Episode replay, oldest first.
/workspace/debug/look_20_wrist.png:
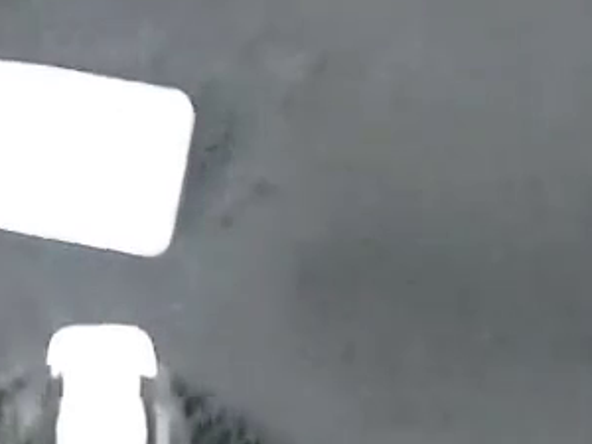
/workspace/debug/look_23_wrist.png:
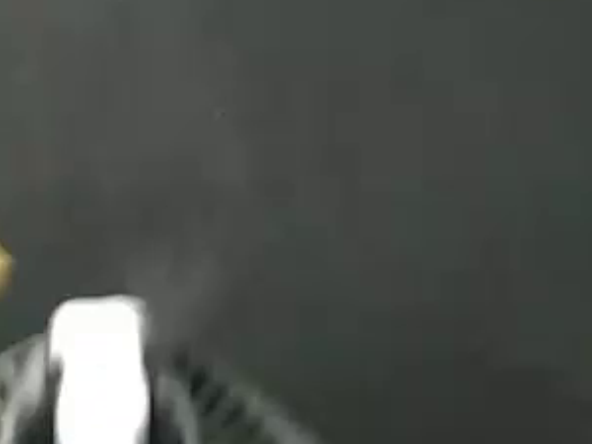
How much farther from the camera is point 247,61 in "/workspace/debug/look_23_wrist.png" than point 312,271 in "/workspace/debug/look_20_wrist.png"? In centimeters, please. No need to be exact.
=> 6 cm
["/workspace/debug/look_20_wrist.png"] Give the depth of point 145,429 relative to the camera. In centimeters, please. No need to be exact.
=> around 12 cm
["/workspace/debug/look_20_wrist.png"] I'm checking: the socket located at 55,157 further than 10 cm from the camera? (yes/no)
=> yes
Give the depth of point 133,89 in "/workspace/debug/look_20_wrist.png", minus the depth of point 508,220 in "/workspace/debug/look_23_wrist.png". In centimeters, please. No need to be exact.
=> -6 cm
